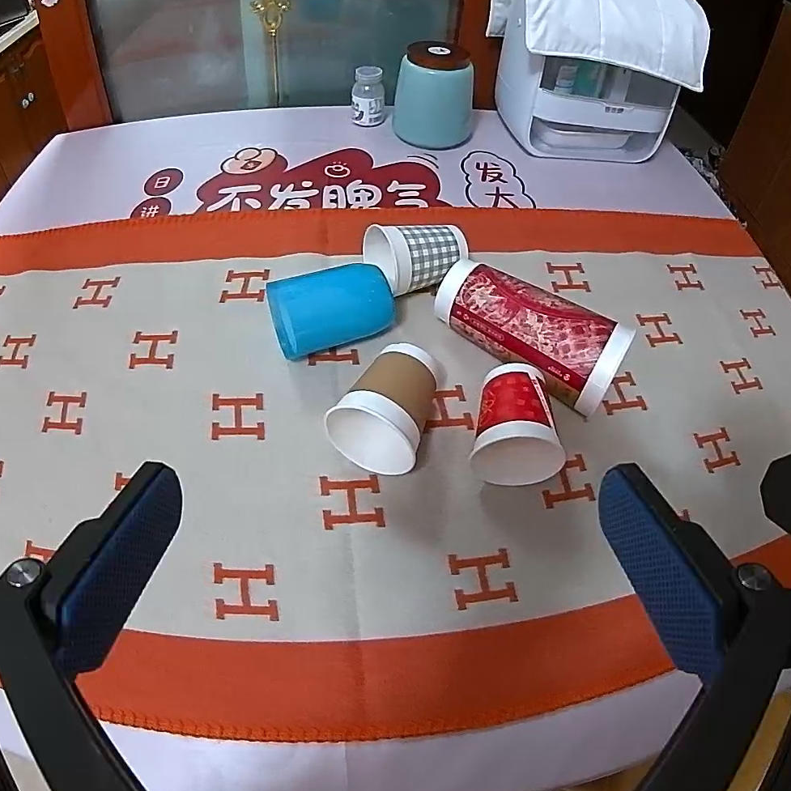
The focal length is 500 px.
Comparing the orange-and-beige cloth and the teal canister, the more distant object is the teal canister.
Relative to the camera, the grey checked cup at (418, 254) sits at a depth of 467 mm.
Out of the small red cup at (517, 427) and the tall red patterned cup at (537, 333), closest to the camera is the small red cup.
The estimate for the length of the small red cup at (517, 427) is 99 mm.
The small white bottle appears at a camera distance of 696 mm.
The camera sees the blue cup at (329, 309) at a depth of 427 mm.
